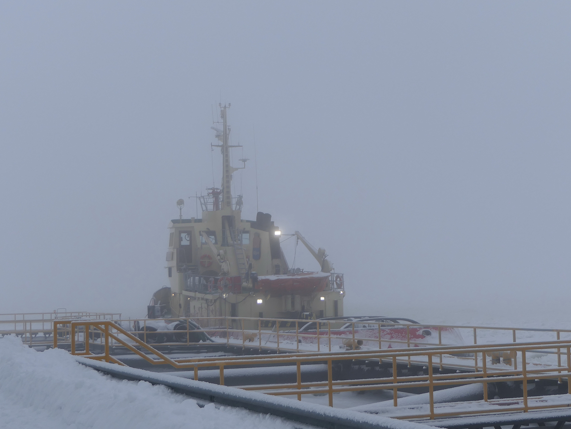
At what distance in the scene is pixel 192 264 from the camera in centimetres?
3055

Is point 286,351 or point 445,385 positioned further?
point 286,351

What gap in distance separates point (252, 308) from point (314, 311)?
2.68 metres

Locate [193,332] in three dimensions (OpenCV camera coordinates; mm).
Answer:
(-3384, 4343, 23275)

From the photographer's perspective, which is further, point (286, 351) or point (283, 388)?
point (286, 351)

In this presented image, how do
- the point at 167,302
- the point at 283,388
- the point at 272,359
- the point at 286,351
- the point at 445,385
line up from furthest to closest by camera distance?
1. the point at 167,302
2. the point at 286,351
3. the point at 445,385
4. the point at 283,388
5. the point at 272,359

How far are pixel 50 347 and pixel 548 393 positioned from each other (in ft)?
55.9

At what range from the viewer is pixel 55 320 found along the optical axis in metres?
13.3

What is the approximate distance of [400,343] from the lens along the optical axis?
17145mm

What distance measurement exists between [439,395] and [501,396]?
8.63 feet

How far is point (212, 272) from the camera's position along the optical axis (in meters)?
29.7

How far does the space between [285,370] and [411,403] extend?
4993mm

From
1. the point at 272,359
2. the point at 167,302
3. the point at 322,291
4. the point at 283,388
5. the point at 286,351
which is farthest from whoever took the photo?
the point at 167,302

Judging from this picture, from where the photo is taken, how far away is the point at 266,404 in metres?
6.48

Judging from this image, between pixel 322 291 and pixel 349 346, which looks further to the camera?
pixel 322 291

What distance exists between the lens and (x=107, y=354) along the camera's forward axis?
419 inches

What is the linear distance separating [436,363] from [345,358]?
25.1 ft

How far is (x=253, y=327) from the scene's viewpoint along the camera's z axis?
27.7 meters

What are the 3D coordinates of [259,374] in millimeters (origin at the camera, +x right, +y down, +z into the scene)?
(-607, 3700, 14639)

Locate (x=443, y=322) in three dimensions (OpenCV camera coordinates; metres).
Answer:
(16.20, 11.10, 65.09)

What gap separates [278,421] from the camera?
6347 mm

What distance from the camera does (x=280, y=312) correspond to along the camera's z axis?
27.0 m

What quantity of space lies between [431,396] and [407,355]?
4.84ft
